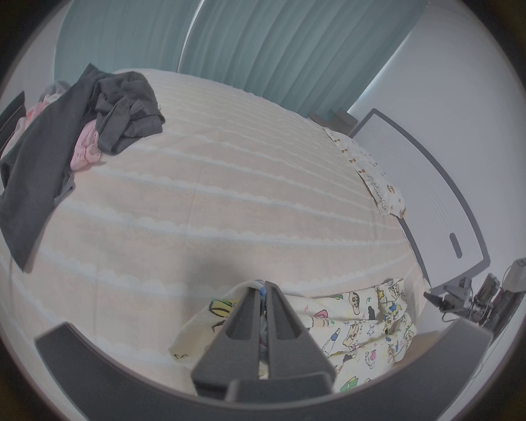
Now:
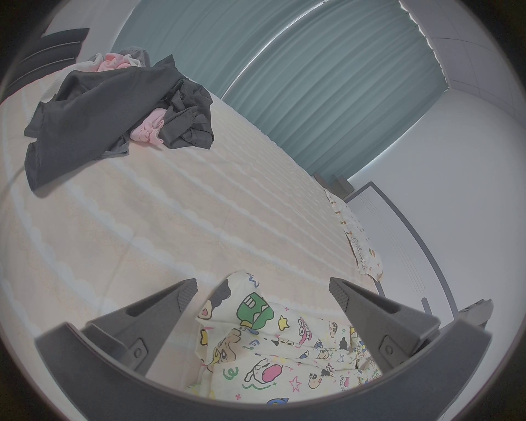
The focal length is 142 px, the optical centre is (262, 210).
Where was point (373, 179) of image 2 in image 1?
[376, 106]
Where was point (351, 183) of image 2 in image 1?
[352, 115]
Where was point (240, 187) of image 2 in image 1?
[205, 160]
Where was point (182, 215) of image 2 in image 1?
[136, 227]
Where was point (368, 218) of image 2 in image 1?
[380, 150]
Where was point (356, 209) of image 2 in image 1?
[365, 142]
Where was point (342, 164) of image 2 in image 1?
[337, 96]
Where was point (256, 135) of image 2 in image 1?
[226, 93]
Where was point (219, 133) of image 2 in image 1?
[174, 108]
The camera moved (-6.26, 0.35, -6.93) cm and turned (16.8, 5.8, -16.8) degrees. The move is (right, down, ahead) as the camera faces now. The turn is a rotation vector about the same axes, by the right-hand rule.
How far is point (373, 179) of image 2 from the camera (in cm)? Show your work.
In image 1: (376, 106)
Lens distortion: too large to triangulate
Depth by eye ≈ 130.7 cm
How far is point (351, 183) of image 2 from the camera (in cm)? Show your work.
In image 1: (352, 115)
Lens distortion: too large to triangulate
Depth by eye ≈ 155.2 cm
